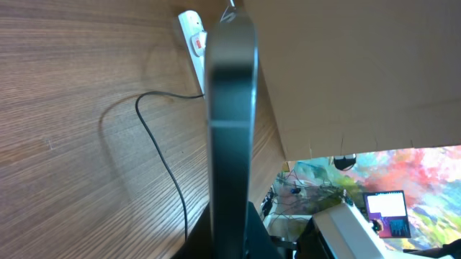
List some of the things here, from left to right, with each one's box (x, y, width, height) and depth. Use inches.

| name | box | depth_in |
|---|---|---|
| white power strip | [179, 10, 26, 84] | 21.0 |
| white power plug | [191, 31, 16, 26] | 20.1 |

